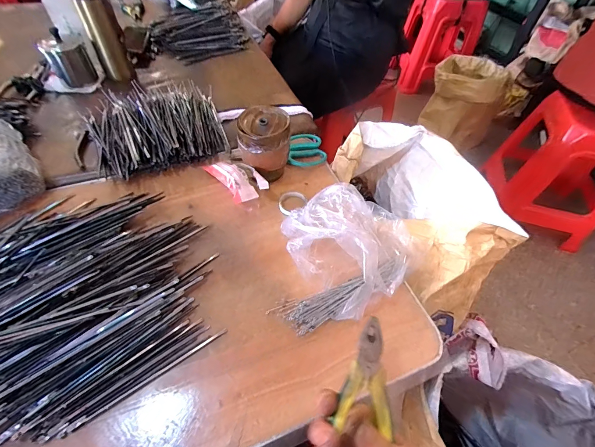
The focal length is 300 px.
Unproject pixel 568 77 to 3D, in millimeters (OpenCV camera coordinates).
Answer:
(917, -493, 1010)

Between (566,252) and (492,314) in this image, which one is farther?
(566,252)

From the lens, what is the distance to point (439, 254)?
0.420m

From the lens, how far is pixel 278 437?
0.320m

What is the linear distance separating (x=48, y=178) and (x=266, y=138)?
1.230 ft

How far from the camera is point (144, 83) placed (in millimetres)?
696

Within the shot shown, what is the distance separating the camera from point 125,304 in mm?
374

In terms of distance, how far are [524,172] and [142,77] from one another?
1.297m

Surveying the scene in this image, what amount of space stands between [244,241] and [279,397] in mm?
219

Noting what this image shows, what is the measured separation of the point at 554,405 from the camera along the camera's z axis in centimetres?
52.6

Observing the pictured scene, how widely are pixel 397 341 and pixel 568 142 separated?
106.4 centimetres

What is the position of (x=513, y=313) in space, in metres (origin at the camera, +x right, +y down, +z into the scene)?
(0.764, 0.319, 1.058)

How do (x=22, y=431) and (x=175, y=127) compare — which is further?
(x=175, y=127)

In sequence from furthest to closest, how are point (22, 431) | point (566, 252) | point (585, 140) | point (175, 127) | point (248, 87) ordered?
point (566, 252), point (585, 140), point (248, 87), point (175, 127), point (22, 431)

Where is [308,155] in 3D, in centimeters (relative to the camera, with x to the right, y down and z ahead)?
(2.2, -13.4, 58.7)

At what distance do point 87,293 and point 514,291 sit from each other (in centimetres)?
129.4

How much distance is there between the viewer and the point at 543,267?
3.904 ft

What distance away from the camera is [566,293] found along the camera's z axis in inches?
43.34

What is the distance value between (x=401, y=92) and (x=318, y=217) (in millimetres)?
1853

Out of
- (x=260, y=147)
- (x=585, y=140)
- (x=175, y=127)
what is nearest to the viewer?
(x=260, y=147)

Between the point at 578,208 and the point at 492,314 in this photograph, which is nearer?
the point at 492,314

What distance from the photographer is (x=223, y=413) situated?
33.1cm

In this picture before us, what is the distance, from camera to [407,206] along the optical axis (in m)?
0.566
